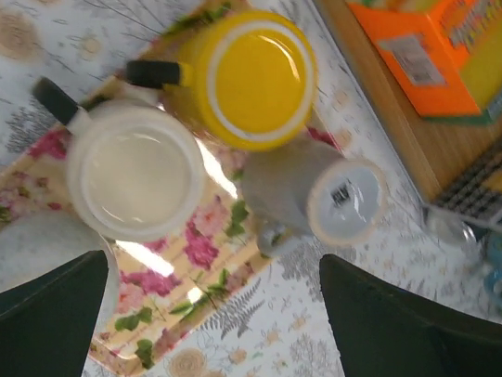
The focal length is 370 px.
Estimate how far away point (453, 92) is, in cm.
28.5
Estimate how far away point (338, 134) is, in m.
0.346
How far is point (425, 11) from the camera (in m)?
0.245
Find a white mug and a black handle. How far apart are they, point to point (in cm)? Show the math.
White mug: pixel (308, 190), depth ≈ 24.2 cm
Black handle: pixel (143, 73), depth ≈ 22.4 cm
Gap in the image plane ≈ 12.8 cm
Depth gap = 24.2 - 22.4 = 1.8 cm
Straight-line distance = √(gap in the image plane² + depth gap²) = √(12.8² + 1.8²) = 12.9 cm
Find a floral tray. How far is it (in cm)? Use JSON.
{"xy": [178, 278], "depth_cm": 34.0}
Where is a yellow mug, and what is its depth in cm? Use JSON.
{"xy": [239, 83], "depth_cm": 21.4}
